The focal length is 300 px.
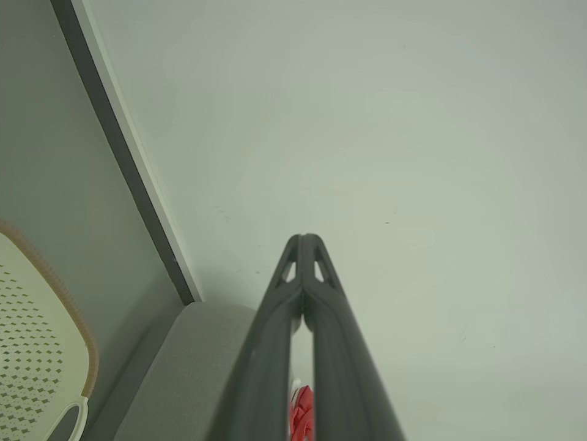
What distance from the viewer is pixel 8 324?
35.9cm

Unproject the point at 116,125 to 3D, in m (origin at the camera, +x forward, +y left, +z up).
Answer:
(0.589, 0.350, 0.188)

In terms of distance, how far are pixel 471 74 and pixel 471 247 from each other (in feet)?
1.009

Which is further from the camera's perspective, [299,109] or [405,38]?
[299,109]

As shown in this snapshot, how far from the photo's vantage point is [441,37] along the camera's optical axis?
1.393 feet

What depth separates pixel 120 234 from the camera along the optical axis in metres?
0.654

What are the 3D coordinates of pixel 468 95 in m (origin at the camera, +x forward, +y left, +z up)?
(0.446, -0.269, 0.193)

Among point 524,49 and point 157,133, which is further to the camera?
point 157,133

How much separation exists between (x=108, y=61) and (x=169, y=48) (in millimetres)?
119

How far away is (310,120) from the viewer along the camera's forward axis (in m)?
0.548

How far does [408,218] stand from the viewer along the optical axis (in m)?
0.553

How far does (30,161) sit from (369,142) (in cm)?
57.3

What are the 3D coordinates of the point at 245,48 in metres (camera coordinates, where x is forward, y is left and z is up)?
(0.513, 0.082, 0.296)

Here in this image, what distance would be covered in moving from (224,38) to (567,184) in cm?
63.0

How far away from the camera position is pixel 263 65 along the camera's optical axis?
0.524 meters

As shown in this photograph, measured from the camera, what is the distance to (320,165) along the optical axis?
575 millimetres

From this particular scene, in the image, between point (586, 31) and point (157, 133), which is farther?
point (157, 133)

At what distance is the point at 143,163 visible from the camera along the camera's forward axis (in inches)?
24.66

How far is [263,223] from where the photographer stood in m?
0.677

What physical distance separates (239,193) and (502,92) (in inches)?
19.76

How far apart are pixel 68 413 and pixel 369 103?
2.123 ft
